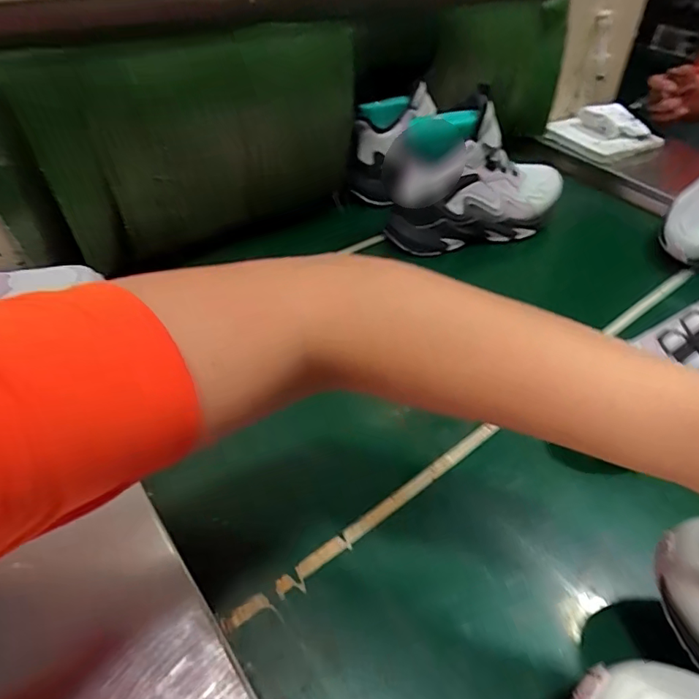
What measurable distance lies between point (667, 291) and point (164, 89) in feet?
2.010

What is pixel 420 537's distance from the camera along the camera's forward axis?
0.378m

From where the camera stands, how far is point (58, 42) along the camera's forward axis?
1.491 feet

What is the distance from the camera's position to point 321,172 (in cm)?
68.4

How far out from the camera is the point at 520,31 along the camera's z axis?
0.715 m

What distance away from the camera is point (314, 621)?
1.109 ft

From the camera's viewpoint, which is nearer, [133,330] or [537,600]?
[133,330]

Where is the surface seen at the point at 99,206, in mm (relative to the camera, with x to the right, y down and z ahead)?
(-246, -139, 540)

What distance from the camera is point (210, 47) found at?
50.3 centimetres

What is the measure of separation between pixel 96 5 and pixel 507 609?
1.926 ft

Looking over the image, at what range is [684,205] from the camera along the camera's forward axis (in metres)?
0.637

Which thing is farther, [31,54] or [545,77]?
[545,77]

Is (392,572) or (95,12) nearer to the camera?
(392,572)

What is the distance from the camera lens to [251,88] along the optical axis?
547 mm

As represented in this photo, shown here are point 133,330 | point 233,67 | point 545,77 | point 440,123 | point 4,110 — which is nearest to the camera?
point 133,330

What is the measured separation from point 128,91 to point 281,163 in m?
0.198

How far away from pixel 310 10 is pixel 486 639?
1.975ft

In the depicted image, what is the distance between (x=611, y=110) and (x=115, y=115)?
2.527 ft

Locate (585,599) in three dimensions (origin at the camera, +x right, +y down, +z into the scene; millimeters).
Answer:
(173, 184, 337)

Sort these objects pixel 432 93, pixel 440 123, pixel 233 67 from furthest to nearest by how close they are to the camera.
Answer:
1. pixel 432 93
2. pixel 440 123
3. pixel 233 67

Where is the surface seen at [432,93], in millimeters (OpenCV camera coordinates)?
(121, -354, 718)

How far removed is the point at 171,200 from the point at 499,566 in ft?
1.607

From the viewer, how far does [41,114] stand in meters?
0.454
